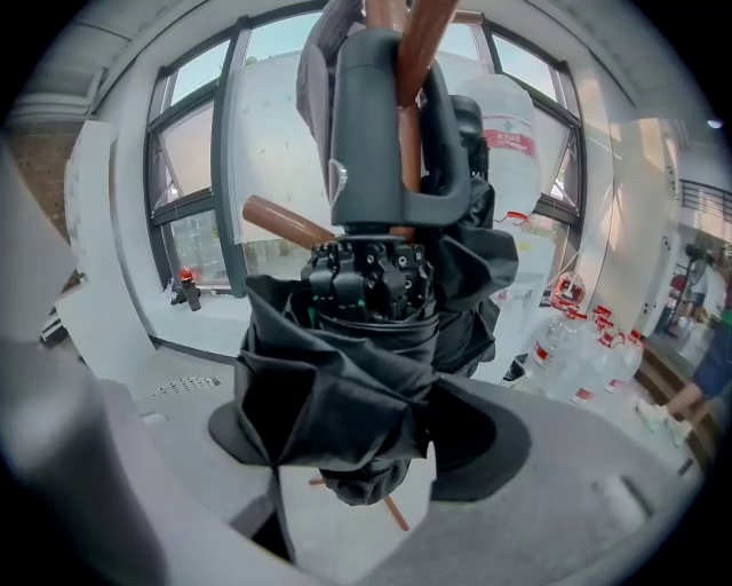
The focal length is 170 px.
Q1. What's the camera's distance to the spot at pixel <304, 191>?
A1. Approximately 34.7 inches

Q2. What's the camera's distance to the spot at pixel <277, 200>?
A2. Approximately 35.6 inches

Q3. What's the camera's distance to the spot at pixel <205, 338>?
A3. Approximately 33.8 inches

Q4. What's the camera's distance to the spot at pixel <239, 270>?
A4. Approximately 40.5 inches

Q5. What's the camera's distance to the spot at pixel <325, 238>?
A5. Approximately 4.5 inches

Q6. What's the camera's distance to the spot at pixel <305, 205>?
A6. Approximately 35.9 inches

